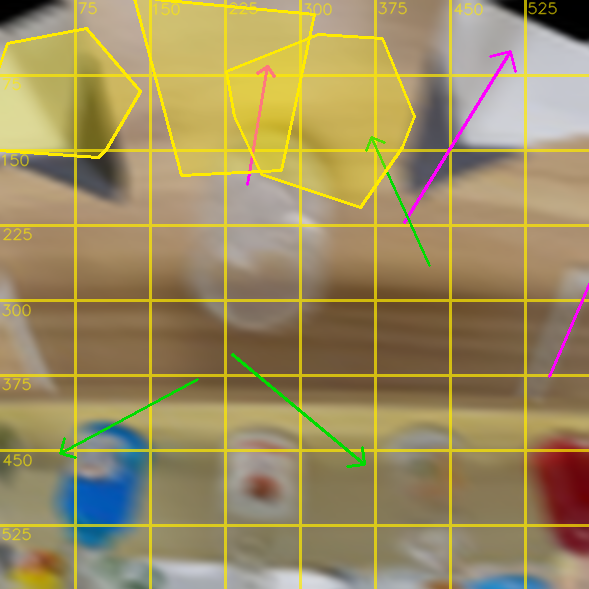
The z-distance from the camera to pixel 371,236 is 38.9 centimeters.
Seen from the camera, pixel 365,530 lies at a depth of 34.7 centimeters.
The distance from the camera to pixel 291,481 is 25.7 centimeters.
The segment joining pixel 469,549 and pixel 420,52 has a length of 35.6 centimeters.
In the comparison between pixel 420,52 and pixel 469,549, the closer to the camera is pixel 420,52.
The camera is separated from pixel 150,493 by 32.3 centimeters.
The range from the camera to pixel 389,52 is 30.5 centimeters.
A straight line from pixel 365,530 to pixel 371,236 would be 21.2 centimeters long.
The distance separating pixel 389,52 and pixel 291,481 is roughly 25.9 centimeters.
